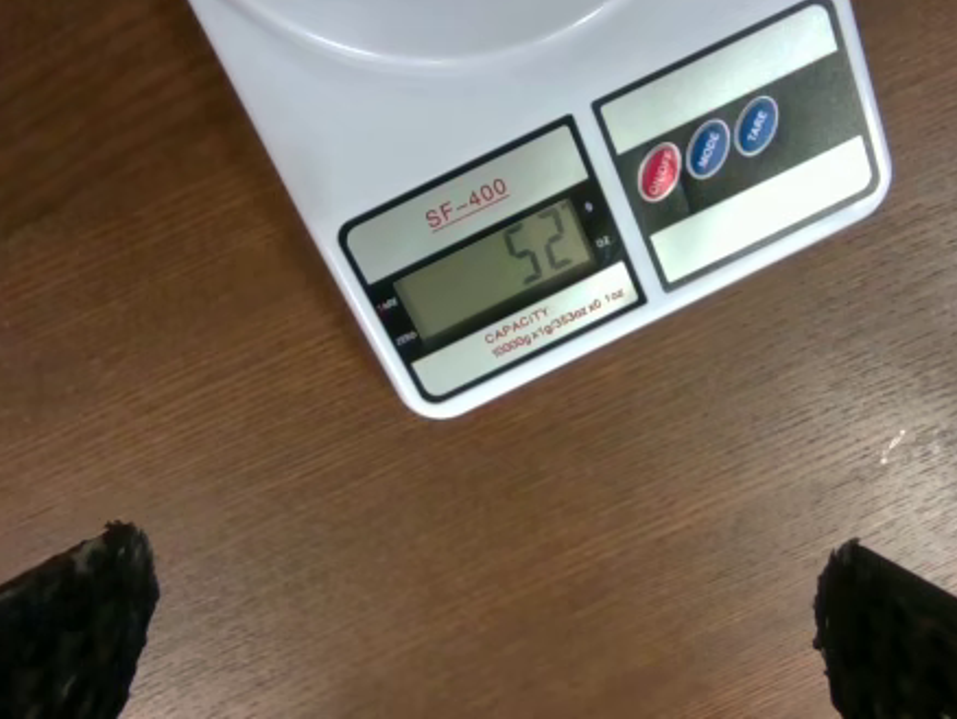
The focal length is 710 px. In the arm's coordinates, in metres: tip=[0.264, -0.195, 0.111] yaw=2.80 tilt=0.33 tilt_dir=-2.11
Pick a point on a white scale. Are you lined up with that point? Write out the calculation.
White scale: at (569, 125)
Going straight down, the gripper lands at: (471, 400)
Gap right in the picture: about 0.025 m
Gap up in the picture: about 0.074 m
Picture right, in the arm's axes = (cos(yaw), sin(yaw)) = (cos(2.80), sin(2.80)) = (-0.942, 0.335)
Picture up, in the arm's axes = (-sin(yaw), cos(yaw)) = (-0.335, -0.942)
Move = gap right * picture right + gap up * picture up = 0.025 * (-0.942, 0.335) + 0.074 * (-0.335, -0.942) = (-0.048, -0.061) m
Target = tip + move = (0.264, -0.195) + (-0.048, -0.061) = (0.216, -0.256) m
Distance to move = sqrt((-0.048)^2 + (-0.061)^2) = 0.078 m
Lined up (within 0.02 m)? 0.078 >= 0.02, so no
